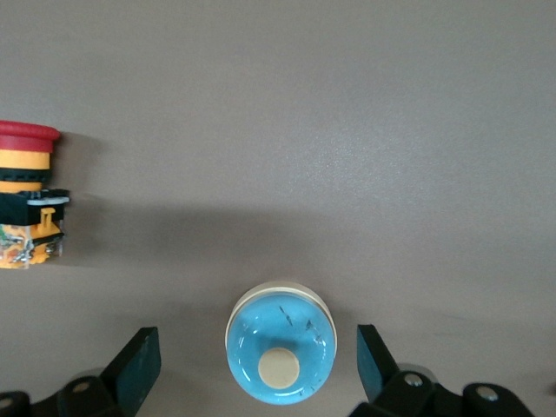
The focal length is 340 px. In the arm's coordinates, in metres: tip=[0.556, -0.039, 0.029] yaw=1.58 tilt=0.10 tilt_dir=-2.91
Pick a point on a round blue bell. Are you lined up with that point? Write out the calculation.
Round blue bell: at (281, 342)
Where the gripper would land: (258, 330)
Gap right in the picture ≈ 0.012 m
Gap up in the picture ≈ -0.006 m
Picture right, in the arm's axes = (cos(yaw), sin(yaw)) = (cos(1.58), sin(1.58)) = (-0.009, 1.000)
Picture up, in the arm's axes = (-sin(yaw), cos(yaw)) = (-1.000, -0.009)
Move = gap right * picture right + gap up * picture up = 0.012 * (-0.009, 1.000) + (-0.006) * (-1.000, -0.009) = (0.006, 0.012) m
Target = tip + move = (0.556, -0.039) + (0.006, 0.012) = (0.562, -0.027) m
Length of the move = sqrt(0.006^2 + 0.012^2) = 0.013 m
Lined up (within 0.02 m)? 0.013 < 0.02, so yes
